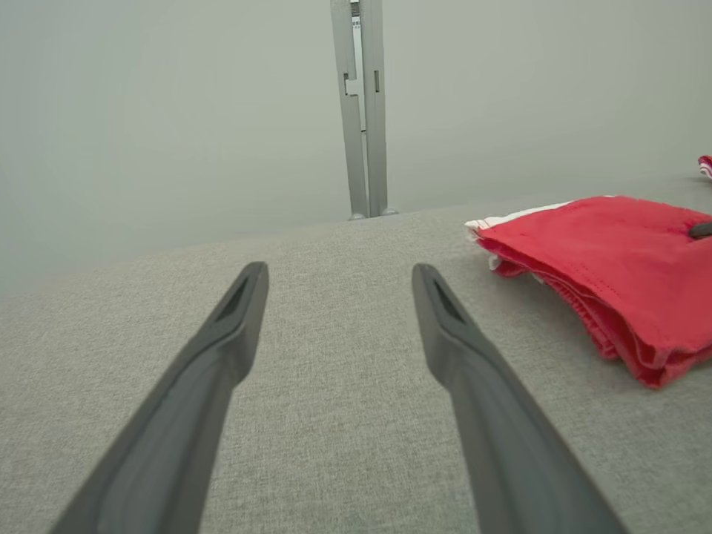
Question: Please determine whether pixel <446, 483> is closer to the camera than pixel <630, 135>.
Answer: yes

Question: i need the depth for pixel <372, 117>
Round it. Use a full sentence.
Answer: The photo places pixel <372, 117> at a depth of 65 centimeters.

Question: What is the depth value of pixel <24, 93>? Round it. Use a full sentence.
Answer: Relative to the camera, pixel <24, 93> sits at a depth of 52 centimeters.

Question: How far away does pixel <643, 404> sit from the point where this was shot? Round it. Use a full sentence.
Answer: The distance from the camera to pixel <643, 404> is 20 centimeters.

